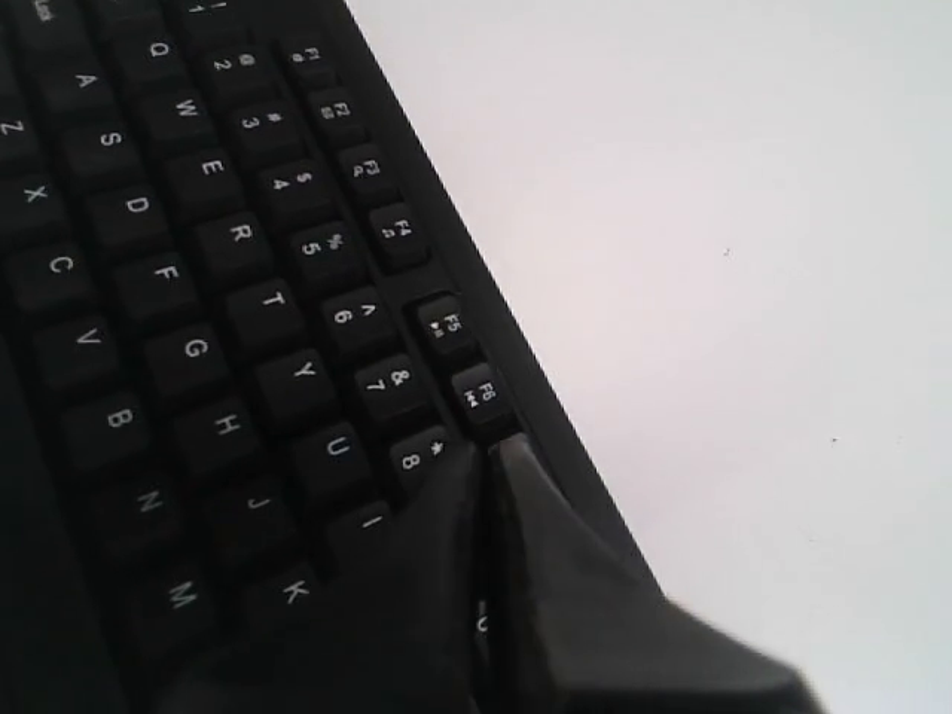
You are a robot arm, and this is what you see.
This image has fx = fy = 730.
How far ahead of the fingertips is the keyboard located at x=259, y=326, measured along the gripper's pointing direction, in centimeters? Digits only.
5.7
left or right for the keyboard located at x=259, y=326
left
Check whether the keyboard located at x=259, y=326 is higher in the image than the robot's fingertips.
yes
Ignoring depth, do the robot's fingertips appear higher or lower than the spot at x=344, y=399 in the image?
lower
